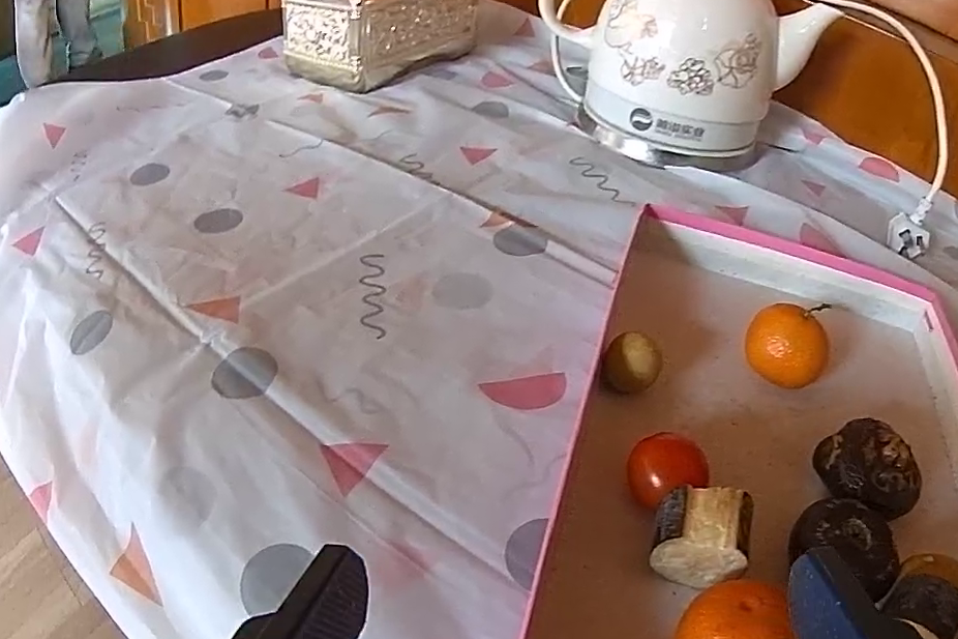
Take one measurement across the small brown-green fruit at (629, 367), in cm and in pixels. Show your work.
Physical span ~ 2.6 cm
Edge pixels: (621, 394), (641, 334)
Apparent span = sqrt((641 - 621)**2 + (394 - 334)**2) = 63 px
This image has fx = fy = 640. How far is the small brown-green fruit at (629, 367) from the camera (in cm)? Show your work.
Depth = focal length * physical span / apparent span = 640 * 2.6 / 63 = 26.4 cm
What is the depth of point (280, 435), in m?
0.225
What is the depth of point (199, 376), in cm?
23.8
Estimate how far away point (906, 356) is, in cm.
32.7
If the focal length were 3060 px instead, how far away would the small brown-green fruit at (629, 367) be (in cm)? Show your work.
Depth = focal length * physical span / apparent span = 3060 * 2.6 / 63 = 126.3 cm
